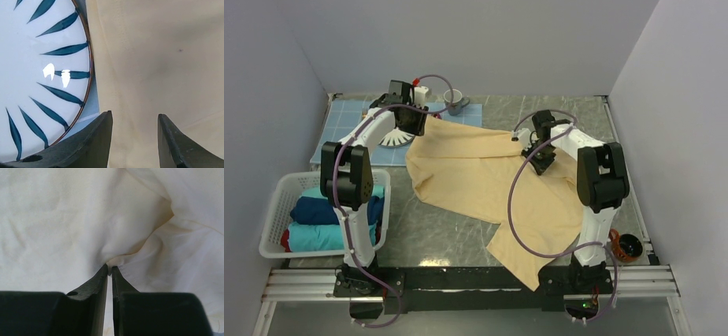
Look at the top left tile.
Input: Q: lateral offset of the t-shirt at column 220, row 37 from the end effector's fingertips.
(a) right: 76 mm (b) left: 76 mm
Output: (a) right: 76 mm
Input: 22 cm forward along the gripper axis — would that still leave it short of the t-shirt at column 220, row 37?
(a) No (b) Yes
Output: (a) No
